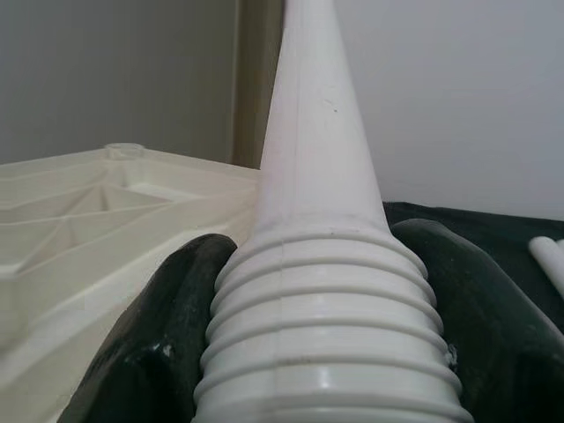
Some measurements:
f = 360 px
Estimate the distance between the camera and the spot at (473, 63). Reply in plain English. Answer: Looking through the camera, the spot at (473, 63) is about 42.3 cm away.
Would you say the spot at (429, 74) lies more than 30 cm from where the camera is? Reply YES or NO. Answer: YES.
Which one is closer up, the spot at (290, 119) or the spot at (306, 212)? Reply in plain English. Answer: Between the spot at (290, 119) and the spot at (306, 212), the one that comes first in depth is the spot at (306, 212).
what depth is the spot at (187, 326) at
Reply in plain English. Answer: Seen from the camera, the spot at (187, 326) lies at a depth of 6.3 cm.
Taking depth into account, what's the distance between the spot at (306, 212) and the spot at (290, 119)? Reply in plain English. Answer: The spot at (306, 212) and the spot at (290, 119) are 3.6 cm apart.
